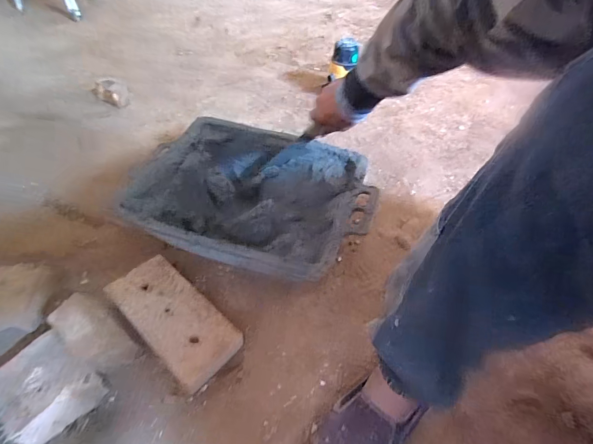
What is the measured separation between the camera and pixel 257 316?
585 mm

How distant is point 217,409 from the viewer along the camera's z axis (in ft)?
1.599

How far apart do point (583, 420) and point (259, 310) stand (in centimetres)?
53.8

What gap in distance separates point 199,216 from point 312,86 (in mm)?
791

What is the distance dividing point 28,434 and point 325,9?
88.09 inches

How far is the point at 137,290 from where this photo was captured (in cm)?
55.5

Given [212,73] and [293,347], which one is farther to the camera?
[212,73]

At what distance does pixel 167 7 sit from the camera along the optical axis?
6.266 feet

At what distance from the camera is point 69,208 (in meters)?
0.759

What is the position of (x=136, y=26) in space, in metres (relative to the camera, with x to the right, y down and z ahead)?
(-0.807, -0.990, 1.635)

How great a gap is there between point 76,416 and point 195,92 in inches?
40.35

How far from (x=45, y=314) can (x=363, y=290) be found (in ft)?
1.891

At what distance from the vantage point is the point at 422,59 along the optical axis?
395 millimetres

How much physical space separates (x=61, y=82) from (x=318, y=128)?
3.406ft

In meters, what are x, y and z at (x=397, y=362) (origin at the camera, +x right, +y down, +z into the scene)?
(0.109, 0.151, 0.348)

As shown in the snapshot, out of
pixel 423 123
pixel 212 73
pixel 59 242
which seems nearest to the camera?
pixel 59 242

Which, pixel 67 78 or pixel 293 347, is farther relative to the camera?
pixel 67 78

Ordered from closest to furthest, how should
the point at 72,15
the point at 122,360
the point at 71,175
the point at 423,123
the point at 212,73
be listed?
the point at 122,360, the point at 71,175, the point at 423,123, the point at 212,73, the point at 72,15

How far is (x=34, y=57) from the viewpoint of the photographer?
4.024ft

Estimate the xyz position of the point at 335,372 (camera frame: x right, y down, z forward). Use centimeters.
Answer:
(6.3, 24.2, 52.0)

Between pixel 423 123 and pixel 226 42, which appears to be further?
pixel 226 42

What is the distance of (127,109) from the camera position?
105.7cm

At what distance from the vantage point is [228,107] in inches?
42.93
